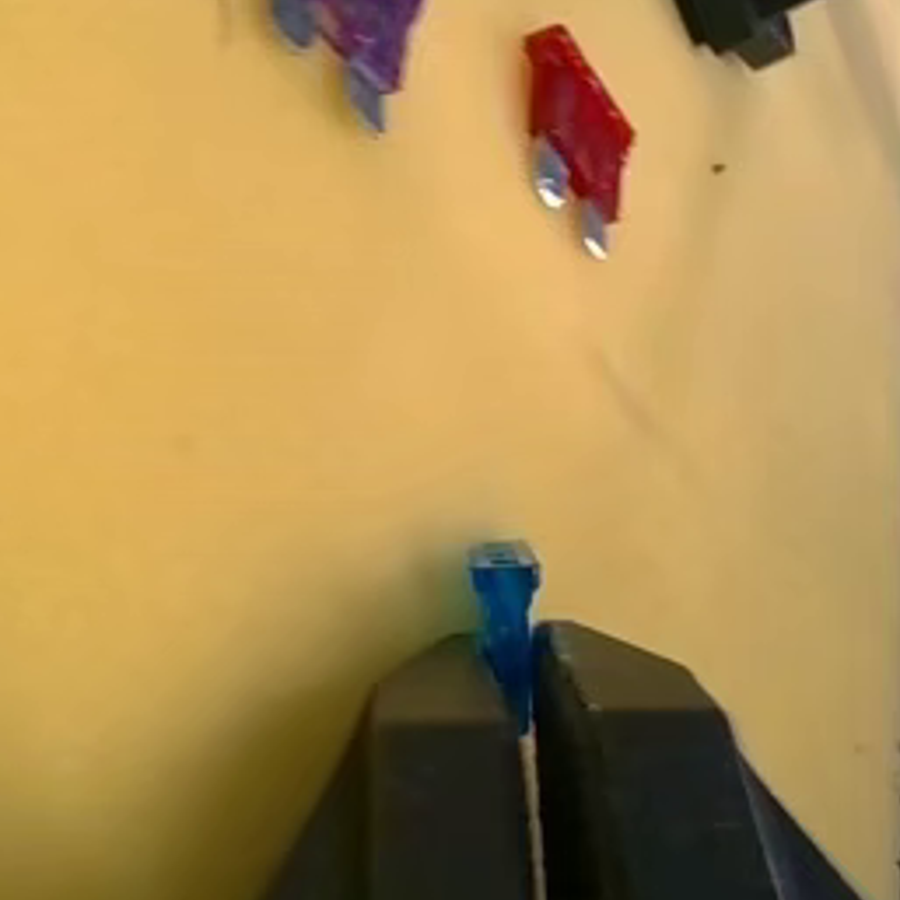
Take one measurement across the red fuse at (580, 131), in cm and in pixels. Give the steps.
True span ≈ 2.1 cm
Opposite edges: (577, 42), (585, 245)
Span in the image = √((585 − 577)² + (245 − 42)²) = 203 px
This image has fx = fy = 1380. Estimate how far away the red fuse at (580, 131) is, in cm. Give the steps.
Distance from the camera = focal length × true span / span in the image = 1380 × 2.1 / 203 = 14.3 cm
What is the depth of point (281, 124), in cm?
10.2
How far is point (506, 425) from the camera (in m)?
0.118
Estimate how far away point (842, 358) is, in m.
0.237
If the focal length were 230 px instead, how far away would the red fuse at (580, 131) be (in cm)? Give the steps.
Distance from the camera = focal length × true span / span in the image = 230 × 2.1 / 203 = 2.4 cm
